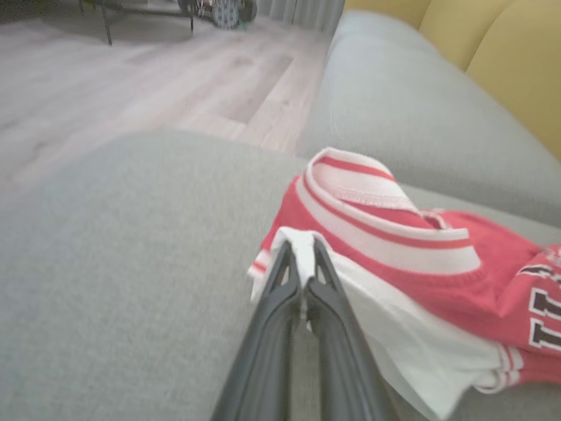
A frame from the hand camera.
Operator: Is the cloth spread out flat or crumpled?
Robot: Crumpled
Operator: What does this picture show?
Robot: A gripper is at a crumpled red and white garment lying on a grey padded surface, with yellow cushions and a light wood-look floor behind it.
Operator: What's the distance to the spot at pixel (213,247) from the camera position?
Robot: approximately 21.6 centimeters
